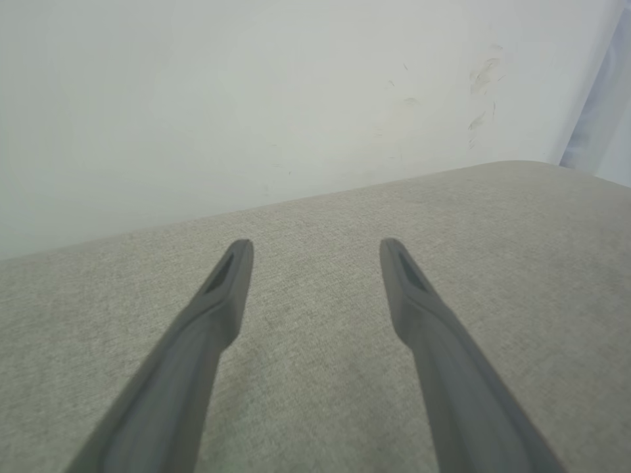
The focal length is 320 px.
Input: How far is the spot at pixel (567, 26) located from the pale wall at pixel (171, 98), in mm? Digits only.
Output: 837
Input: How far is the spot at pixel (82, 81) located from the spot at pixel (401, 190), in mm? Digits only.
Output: 353
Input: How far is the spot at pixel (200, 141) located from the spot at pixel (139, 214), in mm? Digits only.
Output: 121
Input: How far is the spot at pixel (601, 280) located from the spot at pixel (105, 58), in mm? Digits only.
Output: 481
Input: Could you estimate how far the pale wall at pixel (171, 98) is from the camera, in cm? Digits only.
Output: 37.4
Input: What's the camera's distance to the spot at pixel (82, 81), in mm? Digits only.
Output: 327
